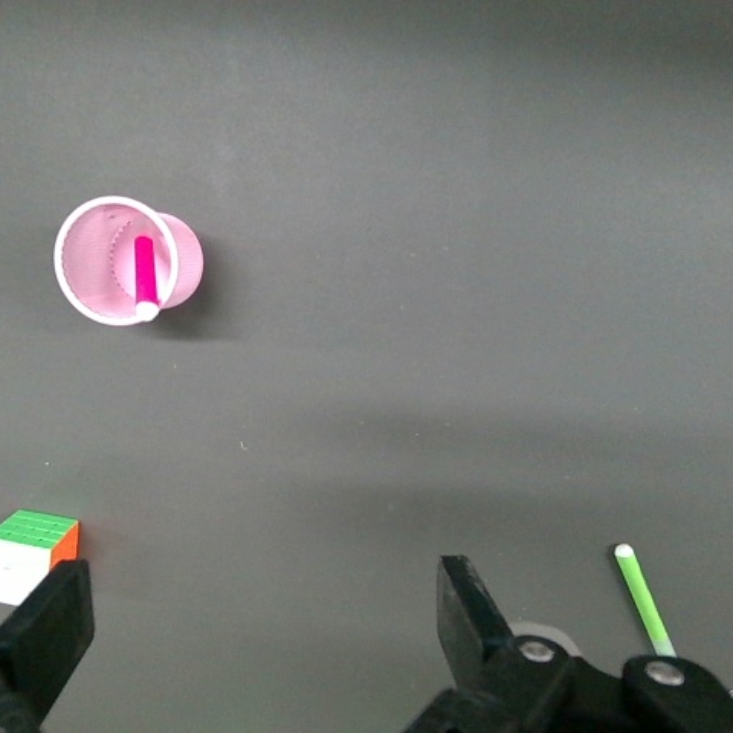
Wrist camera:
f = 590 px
What's the distance to the pink cup near (96, 235) from the camera position (inches)?
=> Around 18.3 inches.
What's the left-right, up-down, front-back correction to get the jaws on the pink marker near (148, 306) (inches)?
=> It's 3.8 inches to the left, 3.4 inches up and 9.9 inches forward.
Determine the vertical component, in the gripper camera image, of the pink cup near (96, 235)'s offset from the gripper's pointing line. [inches]
=> Nudge it 5.6 inches up.
The pink cup near (96, 235) is to the right of the end effector, true? Return a boolean.
=> false
